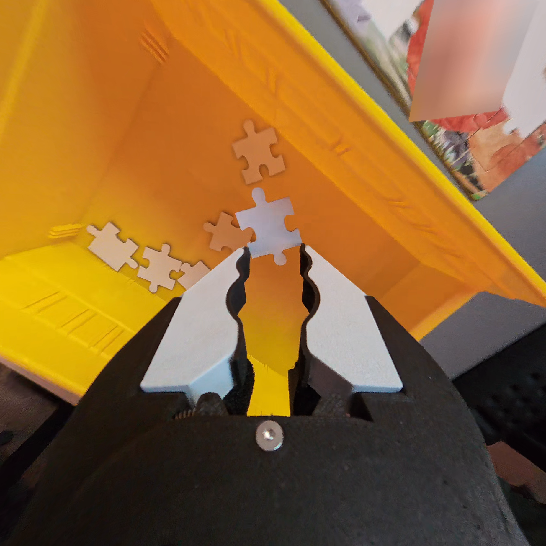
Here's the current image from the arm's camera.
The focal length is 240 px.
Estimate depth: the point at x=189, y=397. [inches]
The point at x=189, y=397 appears at a camera distance of 2.5 inches.
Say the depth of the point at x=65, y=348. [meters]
The point at x=65, y=348 has a depth from the camera of 0.155 meters.
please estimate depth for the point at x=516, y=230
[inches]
The point at x=516, y=230 sits 8.0 inches from the camera.
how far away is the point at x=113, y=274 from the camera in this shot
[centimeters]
The depth of the point at x=113, y=274 is 22.0 centimeters.
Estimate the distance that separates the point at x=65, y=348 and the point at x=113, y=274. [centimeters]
Straight-line distance, the point at x=65, y=348 to the point at x=113, y=274: 8.1 centimeters.
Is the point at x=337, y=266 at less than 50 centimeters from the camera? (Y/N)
Y.
